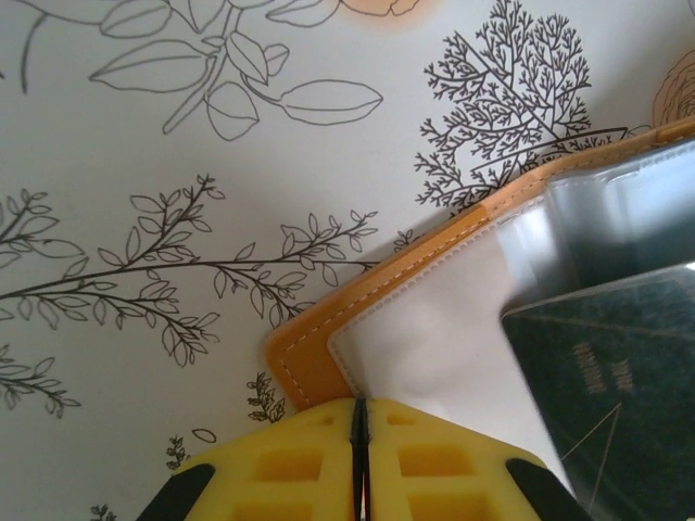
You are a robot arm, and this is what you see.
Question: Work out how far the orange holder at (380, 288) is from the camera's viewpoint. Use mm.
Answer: 90 millimeters

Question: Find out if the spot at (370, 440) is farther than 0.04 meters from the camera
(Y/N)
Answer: Y

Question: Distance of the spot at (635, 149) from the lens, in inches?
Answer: 4.2 inches

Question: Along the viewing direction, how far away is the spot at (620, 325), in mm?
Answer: 94 millimeters

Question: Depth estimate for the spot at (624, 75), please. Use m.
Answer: 0.107 meters

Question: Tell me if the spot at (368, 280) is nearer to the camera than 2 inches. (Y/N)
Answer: N

